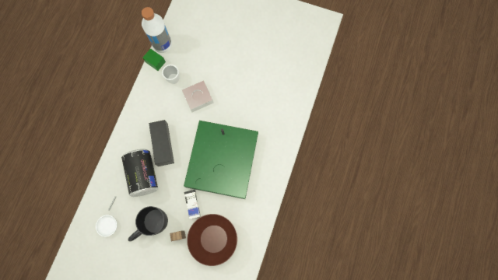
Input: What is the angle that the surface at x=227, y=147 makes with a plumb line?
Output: ~90°
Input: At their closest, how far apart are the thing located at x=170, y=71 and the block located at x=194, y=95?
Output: ~3.0 centimeters
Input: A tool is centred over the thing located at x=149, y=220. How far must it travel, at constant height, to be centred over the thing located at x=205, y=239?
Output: ~16.1 centimeters
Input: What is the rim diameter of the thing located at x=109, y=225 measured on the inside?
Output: ~5.1 centimeters
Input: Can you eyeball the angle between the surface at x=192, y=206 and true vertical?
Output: ~89°
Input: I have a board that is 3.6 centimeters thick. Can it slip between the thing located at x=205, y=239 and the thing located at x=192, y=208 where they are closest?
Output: no
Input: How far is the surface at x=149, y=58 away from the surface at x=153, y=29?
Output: ~10.3 centimeters
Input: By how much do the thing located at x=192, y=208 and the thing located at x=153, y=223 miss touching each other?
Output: ~5.5 centimeters
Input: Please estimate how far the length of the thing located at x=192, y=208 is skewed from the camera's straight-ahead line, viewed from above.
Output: ~13°
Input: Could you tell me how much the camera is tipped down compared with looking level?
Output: ~77°
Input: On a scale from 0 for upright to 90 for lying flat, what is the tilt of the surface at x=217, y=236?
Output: ~90°
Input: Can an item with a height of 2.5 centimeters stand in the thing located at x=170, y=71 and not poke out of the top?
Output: yes
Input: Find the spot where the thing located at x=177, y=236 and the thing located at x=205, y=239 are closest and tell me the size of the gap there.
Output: ~1.1 centimeters
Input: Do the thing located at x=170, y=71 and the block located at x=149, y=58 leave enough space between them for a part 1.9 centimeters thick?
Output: yes
